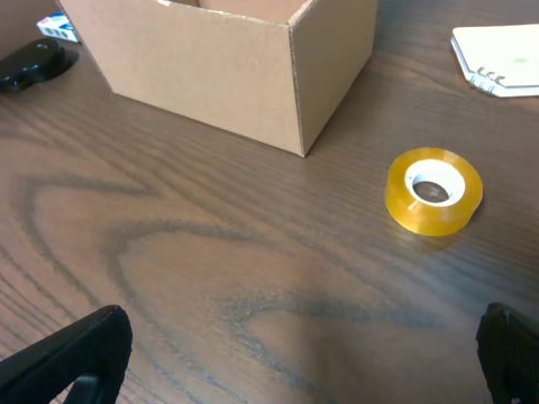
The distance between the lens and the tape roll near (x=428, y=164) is 229 millimeters.
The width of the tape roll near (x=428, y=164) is 54 millimeters.
